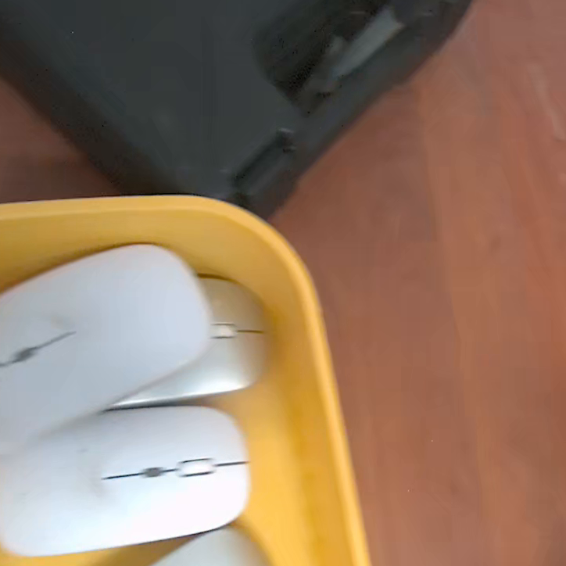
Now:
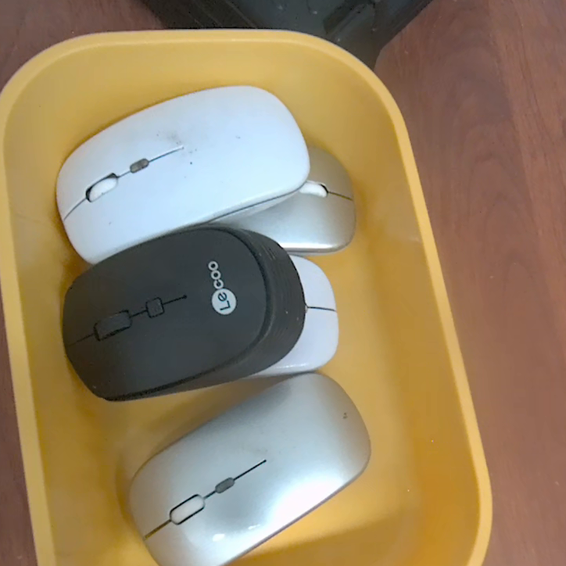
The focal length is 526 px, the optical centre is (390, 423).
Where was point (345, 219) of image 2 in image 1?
[257, 355]
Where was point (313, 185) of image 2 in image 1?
[221, 329]
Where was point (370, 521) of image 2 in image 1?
out of view
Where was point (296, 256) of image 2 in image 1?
[202, 411]
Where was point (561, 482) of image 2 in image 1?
out of view
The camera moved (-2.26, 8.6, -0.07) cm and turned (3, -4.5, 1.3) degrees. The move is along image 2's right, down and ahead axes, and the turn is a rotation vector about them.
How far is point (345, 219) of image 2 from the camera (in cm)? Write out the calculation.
Same point in image 1: (257, 355)
Lens distortion: small, but non-square pixels can throw off triangulation
Depth ~ 27.2 cm
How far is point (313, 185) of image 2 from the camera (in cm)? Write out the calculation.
Same point in image 1: (221, 329)
Lens distortion: small, but non-square pixels can throw off triangulation
Depth ~ 26.6 cm
